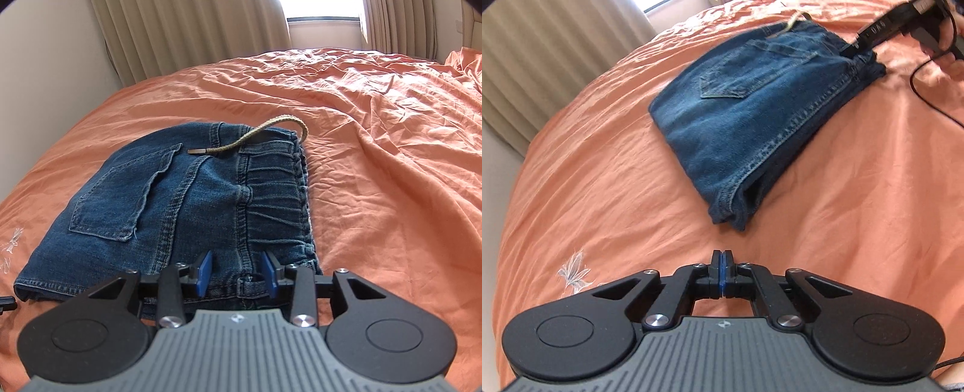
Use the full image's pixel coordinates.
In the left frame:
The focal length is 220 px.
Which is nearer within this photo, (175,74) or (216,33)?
(175,74)

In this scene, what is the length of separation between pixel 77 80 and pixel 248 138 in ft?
5.633

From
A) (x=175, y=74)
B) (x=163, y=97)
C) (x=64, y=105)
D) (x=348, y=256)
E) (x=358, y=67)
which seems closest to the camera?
(x=348, y=256)

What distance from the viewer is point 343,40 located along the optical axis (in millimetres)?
1171

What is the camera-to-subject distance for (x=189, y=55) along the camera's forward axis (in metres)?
1.387

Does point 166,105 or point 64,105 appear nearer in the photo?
point 166,105

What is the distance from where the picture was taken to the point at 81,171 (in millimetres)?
391

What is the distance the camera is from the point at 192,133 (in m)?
0.262

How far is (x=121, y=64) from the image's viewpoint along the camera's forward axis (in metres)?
1.469

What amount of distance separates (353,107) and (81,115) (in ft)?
5.554

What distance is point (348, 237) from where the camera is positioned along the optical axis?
173 millimetres

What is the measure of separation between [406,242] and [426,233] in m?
0.026

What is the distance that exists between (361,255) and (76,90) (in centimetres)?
183.4

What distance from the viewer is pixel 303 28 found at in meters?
1.179

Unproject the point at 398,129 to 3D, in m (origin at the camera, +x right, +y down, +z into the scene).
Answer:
(0.236, -0.108, 0.261)

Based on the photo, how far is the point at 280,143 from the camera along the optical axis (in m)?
0.212

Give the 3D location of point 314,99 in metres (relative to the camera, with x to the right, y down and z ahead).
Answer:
(0.138, -0.189, 0.367)
